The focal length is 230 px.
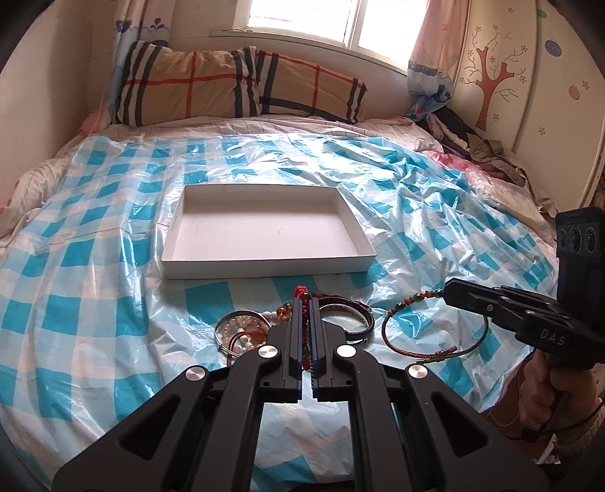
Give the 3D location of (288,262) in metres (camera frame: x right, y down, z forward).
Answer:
(-0.015, 0.019, 0.282)

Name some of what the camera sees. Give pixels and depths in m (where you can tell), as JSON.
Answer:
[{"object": "box", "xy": [264, 231], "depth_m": 0.365}, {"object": "pillow", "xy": [242, 85], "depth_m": 0.774}, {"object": "plastic sheet", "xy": [94, 265]}, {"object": "window", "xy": [302, 19]}]

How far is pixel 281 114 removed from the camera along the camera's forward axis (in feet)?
2.98

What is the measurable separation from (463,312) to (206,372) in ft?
1.10

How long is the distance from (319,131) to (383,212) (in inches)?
22.25

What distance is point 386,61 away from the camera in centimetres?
105.5

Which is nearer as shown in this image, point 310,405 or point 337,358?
point 337,358

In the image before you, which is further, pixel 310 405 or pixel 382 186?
pixel 382 186

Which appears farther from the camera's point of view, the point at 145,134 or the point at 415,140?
the point at 415,140

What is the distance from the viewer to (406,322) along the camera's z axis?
0.880 ft

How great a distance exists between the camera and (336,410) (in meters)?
0.16

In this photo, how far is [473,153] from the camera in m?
0.96

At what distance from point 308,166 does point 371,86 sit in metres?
0.93

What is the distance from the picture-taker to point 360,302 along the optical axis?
0.29 metres

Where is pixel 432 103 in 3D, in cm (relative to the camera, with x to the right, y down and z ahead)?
(85.1, -92.3, 112.0)

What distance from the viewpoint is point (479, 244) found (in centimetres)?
42.4

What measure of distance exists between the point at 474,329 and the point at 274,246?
1.063ft

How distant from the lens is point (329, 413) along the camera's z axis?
155mm
